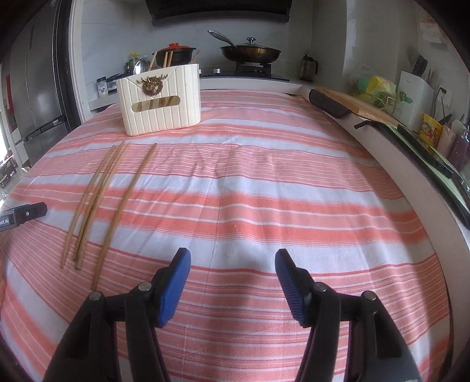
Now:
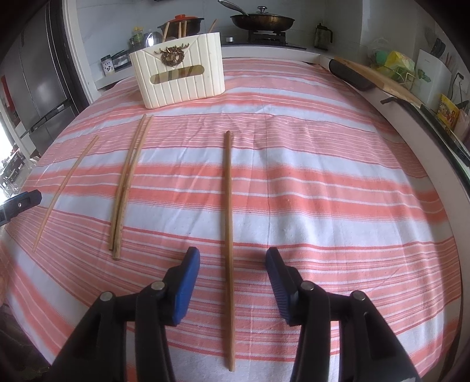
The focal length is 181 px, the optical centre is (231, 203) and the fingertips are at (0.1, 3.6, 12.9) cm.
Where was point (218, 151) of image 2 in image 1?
[179, 179]
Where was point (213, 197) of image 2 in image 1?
[166, 220]
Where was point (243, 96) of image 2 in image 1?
[215, 127]
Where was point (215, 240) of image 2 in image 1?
[161, 260]
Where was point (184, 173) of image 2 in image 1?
[145, 198]
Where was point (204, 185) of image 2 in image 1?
[160, 210]
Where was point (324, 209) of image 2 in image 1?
[274, 235]
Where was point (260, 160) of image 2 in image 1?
[216, 188]
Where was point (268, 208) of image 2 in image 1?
[215, 233]
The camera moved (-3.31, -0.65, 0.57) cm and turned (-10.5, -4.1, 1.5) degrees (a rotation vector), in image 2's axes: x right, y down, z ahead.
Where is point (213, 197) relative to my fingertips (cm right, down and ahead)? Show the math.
Match in image 1: (166, 220)
Lens distortion: too large to triangulate
Depth ≈ 15.8 cm
Right of the camera = (x - centre x) · depth / focal length = (213 - 231) · 15.8 / 181 = -1.6 cm
Down from the camera = (y - centre y) · depth / focal length = (197 - 203) · 15.8 / 181 = -0.5 cm
Offset = (right, down, depth) - fingertips = (-1.6, -0.5, 15.8) - (0.1, 3.6, 12.9) = (-1.7, -4.1, 2.9) cm
Between the fingers? no
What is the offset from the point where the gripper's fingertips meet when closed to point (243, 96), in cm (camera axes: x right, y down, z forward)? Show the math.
Match in image 1: (215, 127)
Lens distortion: too large to triangulate
Depth ≈ 27.5 cm
Right of the camera ≈ 2.1 cm
Down from the camera ≈ -18.6 cm
Offset = (right, down, depth) - fingertips = (2.1, -18.6, 27.5) - (0.1, 3.6, 12.9) = (2.0, -22.2, 14.6) cm
Between the fingers? no
